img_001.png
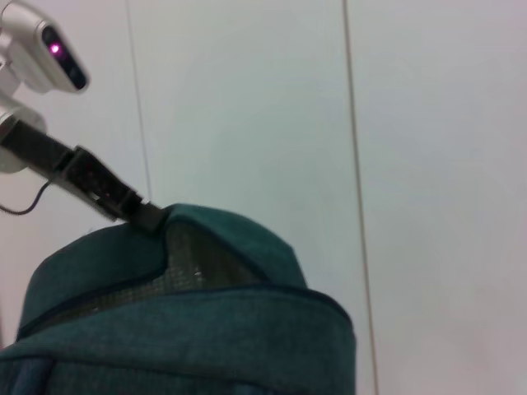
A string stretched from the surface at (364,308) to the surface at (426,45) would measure 10 in.
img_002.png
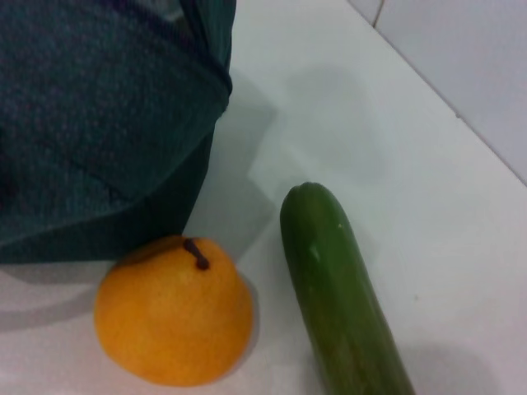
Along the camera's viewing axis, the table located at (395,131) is 15 in out.
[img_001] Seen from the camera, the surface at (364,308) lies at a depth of 19 in.
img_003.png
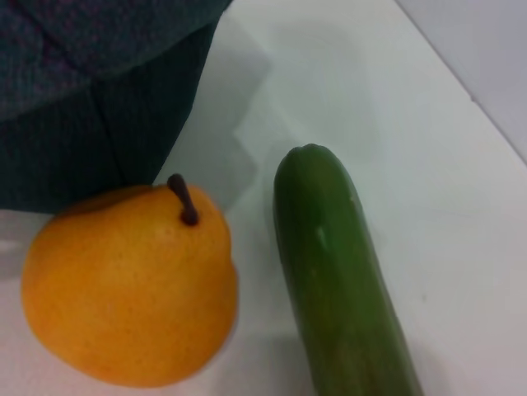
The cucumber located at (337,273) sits 8 in from the camera.
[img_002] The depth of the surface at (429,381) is 11 in.
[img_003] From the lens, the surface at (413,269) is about 10 in away.
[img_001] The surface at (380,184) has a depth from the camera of 18 in.
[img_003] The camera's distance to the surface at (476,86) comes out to 13 in.
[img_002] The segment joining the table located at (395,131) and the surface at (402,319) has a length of 6 in.
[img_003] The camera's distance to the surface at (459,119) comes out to 13 in.
